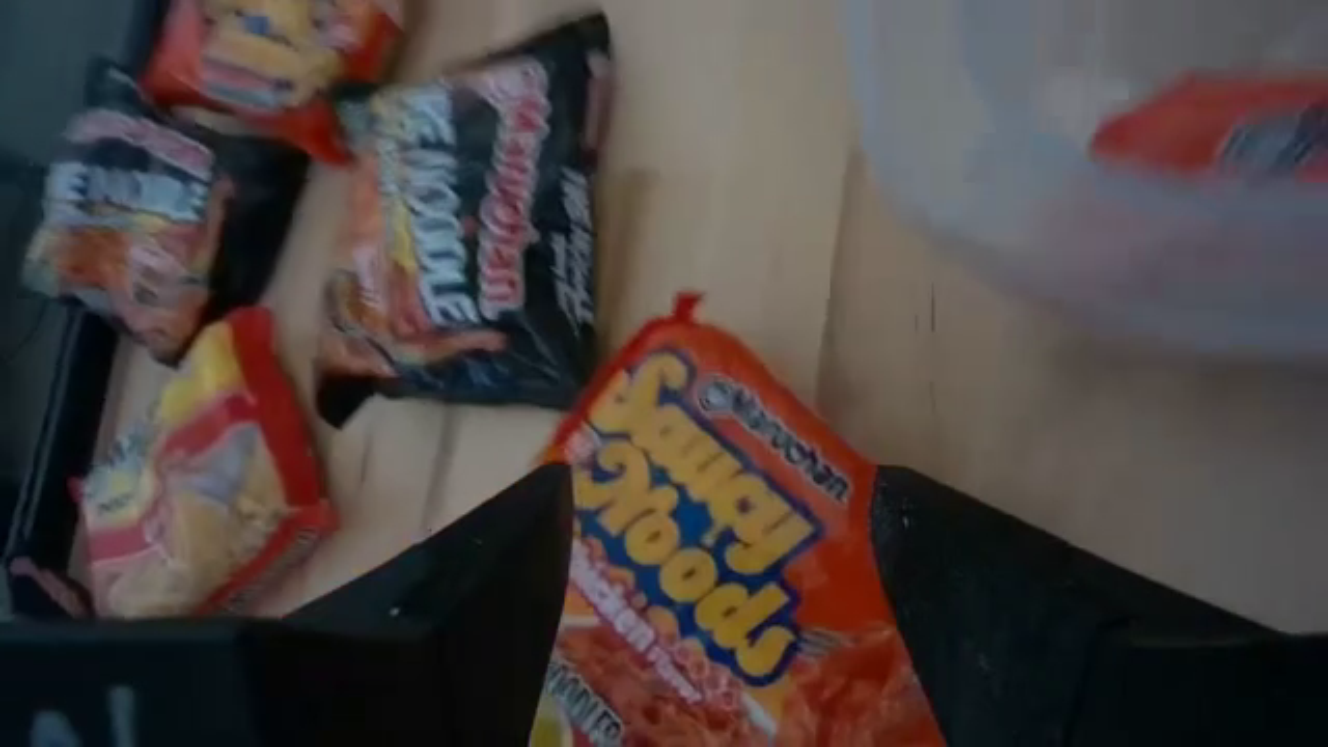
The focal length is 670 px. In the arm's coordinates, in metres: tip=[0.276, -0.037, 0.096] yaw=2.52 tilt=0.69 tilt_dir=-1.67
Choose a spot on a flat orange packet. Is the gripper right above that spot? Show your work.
Flat orange packet: pixel (714, 544)
Spot straight below the gripper: (810, 513)
Error right in the image ~ -0.025 m
Error up in the image ~ -0.008 m
Image right, in the arm's axes = (cos(yaw), sin(yaw)) = (cos(2.52), sin(2.52)) = (-0.813, 0.582)
Image up, in the arm's axes = (-sin(yaw), cos(yaw)) = (-0.582, -0.813)
Move = error right * image right + error up * image up = -0.025 * (-0.813, 0.582) + (-0.008) * (-0.582, -0.813) = (0.025, -0.008) m
New position = tip + move = (0.276, -0.037) + (0.025, -0.008) = (0.301, -0.045) m
Distance to move = sqrt(0.025**2 + (-0.008)**2) = 0.026 m
Lined up (within 0.02 m)? 0.026 >= 0.02, so no
